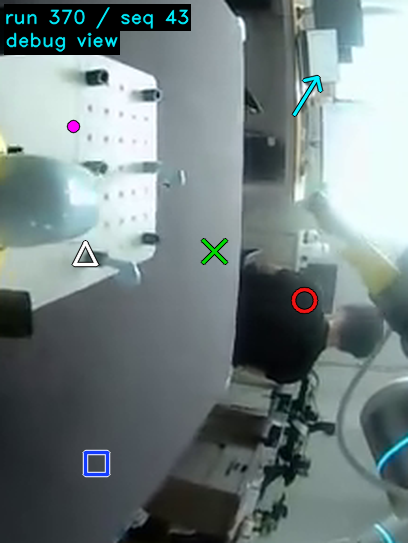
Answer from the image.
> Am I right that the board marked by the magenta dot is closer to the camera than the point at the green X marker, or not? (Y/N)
Y
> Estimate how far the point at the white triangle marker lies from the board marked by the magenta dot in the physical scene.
8.3 cm
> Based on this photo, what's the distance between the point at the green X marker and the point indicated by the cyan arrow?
185.1 cm
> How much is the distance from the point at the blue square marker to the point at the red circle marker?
133.2 cm
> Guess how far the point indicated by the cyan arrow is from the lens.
195.4 cm
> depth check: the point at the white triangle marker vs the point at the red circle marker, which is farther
the point at the red circle marker
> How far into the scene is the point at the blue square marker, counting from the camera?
31.5 cm
